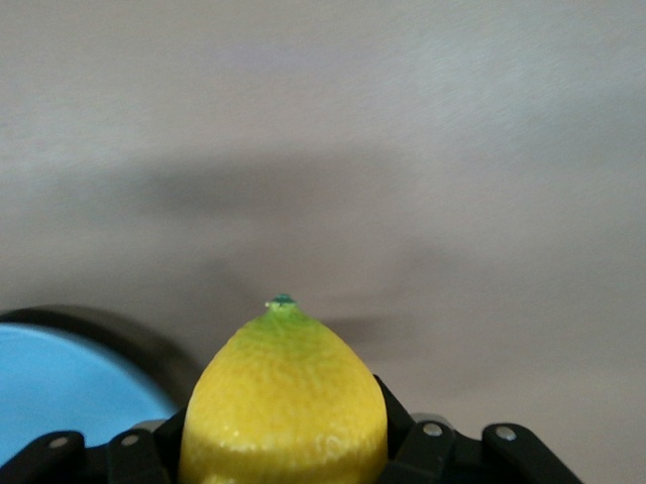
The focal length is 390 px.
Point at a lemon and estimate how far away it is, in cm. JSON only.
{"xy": [286, 408], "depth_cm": 9.2}
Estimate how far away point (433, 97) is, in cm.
18.8
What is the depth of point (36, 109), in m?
0.20
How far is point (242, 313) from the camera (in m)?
0.22
